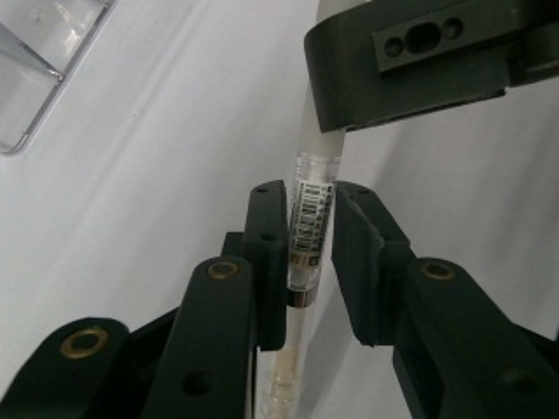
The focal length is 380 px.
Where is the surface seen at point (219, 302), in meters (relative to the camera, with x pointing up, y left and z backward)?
(-0.016, 0.010, -0.065)

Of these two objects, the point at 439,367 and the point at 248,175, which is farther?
the point at 248,175

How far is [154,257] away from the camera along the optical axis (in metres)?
0.160

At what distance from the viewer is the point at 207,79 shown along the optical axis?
173 mm

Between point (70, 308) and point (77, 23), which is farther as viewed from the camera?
point (77, 23)

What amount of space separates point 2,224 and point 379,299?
0.167 meters

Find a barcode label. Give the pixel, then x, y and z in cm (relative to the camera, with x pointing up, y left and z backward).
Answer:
[304,262], at (-1.3, -0.6, -9.2)

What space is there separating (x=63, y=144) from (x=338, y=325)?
144 millimetres

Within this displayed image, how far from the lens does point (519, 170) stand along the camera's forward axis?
15.9 cm

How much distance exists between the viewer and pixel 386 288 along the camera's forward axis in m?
0.079

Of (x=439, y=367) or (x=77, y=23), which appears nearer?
(x=439, y=367)

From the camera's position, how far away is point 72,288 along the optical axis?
159 mm

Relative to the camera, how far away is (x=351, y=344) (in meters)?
0.150

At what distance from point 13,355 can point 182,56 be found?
0.485 feet

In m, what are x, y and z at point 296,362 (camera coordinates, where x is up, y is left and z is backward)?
(-0.043, -0.005, -0.106)

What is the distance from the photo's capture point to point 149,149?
16.9 cm

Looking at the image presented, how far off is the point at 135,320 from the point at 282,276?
101mm

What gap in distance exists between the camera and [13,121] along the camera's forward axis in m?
0.173
